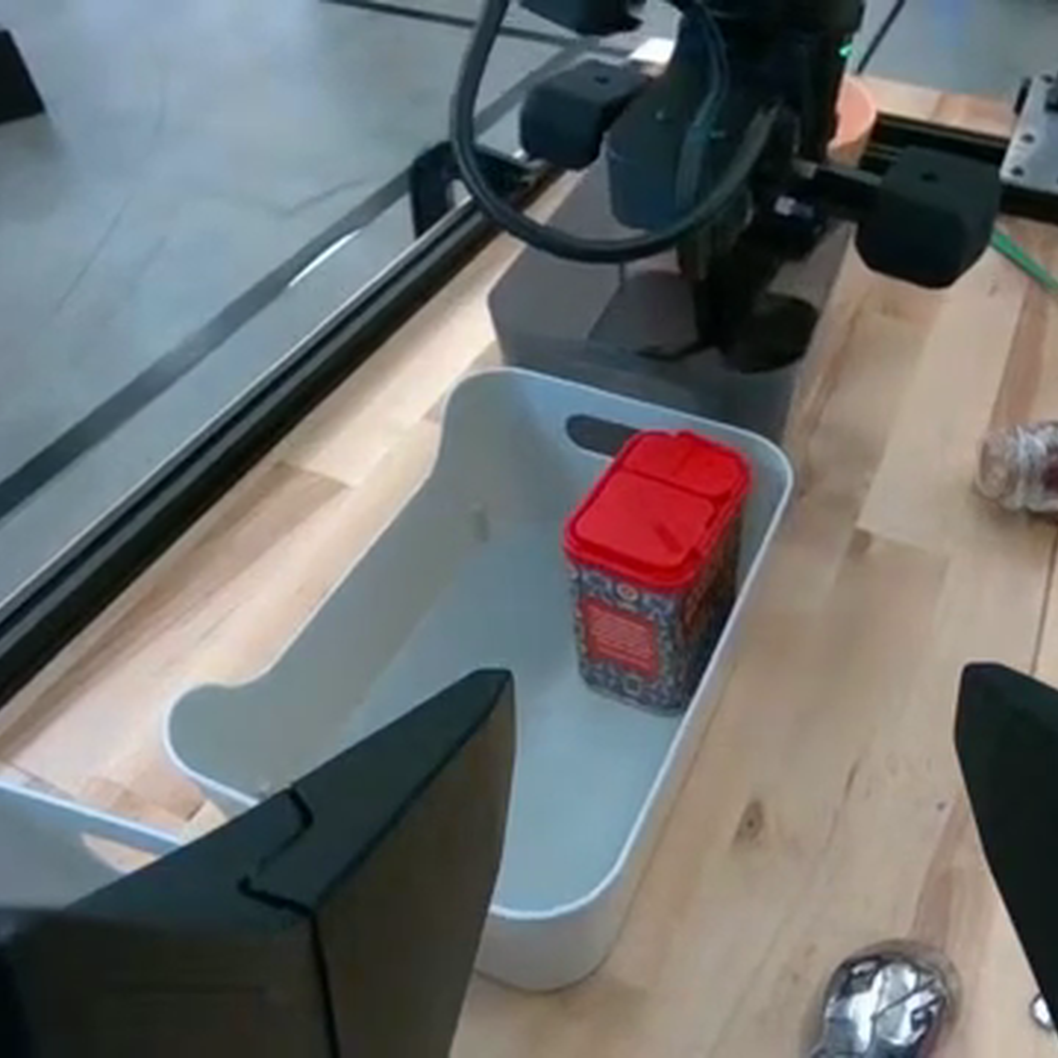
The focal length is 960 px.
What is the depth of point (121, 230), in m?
2.329
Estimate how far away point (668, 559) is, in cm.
30.4
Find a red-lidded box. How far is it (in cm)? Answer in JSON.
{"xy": [650, 542], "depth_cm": 30.8}
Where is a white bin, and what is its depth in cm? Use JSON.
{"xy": [448, 606], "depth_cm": 39.4}
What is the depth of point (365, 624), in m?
0.351
